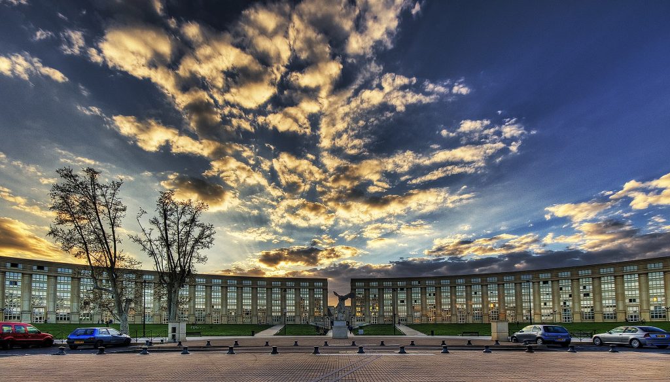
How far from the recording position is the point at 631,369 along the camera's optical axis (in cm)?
1627

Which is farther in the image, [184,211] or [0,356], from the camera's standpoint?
[184,211]

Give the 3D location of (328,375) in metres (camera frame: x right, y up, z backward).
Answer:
(-0.22, -6.46, -15.17)

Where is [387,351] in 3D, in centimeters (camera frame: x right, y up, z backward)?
(322, -983, -2647)

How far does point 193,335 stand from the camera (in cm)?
5419

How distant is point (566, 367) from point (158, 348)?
81.6 ft

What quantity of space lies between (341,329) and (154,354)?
21.0 meters

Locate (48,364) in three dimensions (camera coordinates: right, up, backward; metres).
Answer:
(-12.66, -7.64, -19.09)

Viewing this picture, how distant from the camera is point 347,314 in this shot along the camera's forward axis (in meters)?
75.1

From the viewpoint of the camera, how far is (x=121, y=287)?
46.8 meters

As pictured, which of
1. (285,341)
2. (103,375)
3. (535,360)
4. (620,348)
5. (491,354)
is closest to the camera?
(103,375)

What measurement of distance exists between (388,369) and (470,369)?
10.4 ft

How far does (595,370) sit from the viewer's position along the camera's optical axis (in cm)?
1619

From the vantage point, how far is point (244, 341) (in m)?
40.2

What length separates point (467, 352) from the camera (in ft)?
85.3

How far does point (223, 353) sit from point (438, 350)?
13.3 m

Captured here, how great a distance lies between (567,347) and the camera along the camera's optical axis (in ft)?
100.0

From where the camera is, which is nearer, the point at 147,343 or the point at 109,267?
the point at 147,343

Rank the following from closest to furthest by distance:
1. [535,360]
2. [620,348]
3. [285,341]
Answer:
[535,360]
[620,348]
[285,341]

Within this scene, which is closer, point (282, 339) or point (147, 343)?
point (147, 343)

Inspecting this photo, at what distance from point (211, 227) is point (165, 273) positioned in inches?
321

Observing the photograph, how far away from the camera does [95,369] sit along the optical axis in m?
17.0

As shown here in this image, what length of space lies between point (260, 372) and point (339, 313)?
29.8 meters
